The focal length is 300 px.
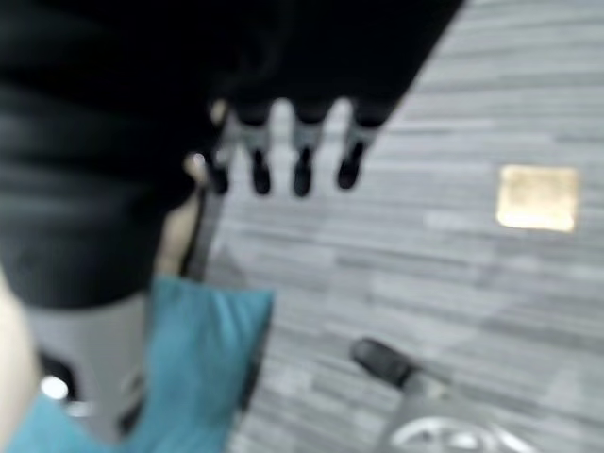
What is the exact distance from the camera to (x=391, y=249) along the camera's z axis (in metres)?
0.603

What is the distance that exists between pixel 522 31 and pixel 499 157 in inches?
10.71

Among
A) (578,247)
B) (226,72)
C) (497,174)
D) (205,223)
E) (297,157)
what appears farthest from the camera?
(205,223)

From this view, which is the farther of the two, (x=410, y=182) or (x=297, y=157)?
(x=410, y=182)

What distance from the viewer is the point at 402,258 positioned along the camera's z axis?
1.941 ft

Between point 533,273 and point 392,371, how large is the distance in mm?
295

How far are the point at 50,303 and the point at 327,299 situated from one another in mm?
578

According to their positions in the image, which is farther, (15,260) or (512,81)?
(512,81)

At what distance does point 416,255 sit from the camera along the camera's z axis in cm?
58.4

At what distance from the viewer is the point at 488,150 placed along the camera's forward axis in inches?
22.64

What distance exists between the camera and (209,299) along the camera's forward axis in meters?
0.557

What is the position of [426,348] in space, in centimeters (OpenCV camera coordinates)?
(25.3, 19.7, 54.6)

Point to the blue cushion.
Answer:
(197, 359)

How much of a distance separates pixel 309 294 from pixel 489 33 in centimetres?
66.4

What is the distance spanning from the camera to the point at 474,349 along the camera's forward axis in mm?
519

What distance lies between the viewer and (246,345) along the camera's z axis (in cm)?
58.2

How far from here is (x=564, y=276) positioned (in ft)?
1.622

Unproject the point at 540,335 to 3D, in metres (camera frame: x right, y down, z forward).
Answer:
(0.416, 0.156, 0.490)
